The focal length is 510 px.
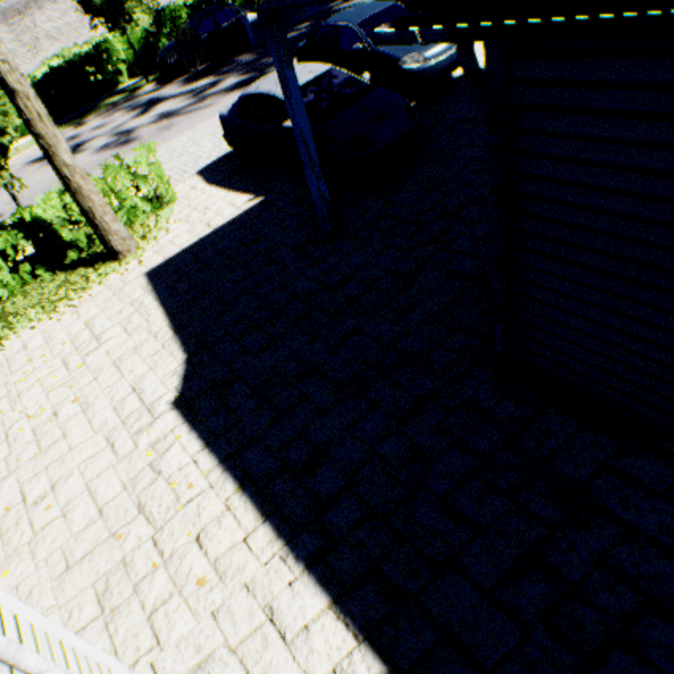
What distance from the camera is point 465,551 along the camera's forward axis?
14.0 feet

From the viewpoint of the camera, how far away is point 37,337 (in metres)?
8.91

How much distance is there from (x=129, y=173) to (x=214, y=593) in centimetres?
1049

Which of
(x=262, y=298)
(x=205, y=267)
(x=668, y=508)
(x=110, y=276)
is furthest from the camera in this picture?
(x=110, y=276)

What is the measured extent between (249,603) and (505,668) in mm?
2102

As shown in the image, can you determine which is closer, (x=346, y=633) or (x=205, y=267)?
(x=346, y=633)

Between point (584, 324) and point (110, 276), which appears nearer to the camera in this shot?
point (584, 324)

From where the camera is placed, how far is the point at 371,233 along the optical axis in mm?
8557

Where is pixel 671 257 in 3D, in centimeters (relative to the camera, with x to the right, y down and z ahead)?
(219, -50, 372)

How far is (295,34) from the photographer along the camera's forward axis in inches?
868

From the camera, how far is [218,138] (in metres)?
14.5

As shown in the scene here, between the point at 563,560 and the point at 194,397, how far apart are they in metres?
4.57

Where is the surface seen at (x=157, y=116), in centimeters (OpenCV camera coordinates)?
(-664, -794, 1869)

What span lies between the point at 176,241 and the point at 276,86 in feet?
11.9

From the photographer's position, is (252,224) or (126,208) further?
(126,208)

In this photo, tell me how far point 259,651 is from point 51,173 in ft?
59.6

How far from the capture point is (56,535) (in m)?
5.33

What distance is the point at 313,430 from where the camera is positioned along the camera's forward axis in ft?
18.6

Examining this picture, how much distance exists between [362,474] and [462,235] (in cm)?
427

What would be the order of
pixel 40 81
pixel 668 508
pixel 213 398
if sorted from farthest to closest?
pixel 40 81, pixel 213 398, pixel 668 508

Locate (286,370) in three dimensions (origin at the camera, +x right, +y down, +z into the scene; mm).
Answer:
(-693, 457, 6536)

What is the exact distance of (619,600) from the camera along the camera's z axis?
3.77 m

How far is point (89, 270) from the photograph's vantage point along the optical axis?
10.5m
